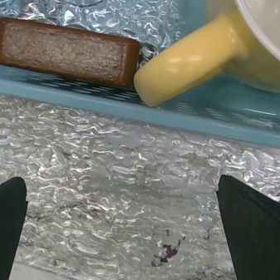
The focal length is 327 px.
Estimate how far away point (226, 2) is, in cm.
10.2
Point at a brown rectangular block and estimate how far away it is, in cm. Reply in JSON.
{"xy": [66, 52], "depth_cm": 13.3}
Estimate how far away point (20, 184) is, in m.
0.142
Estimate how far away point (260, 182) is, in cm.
20.1
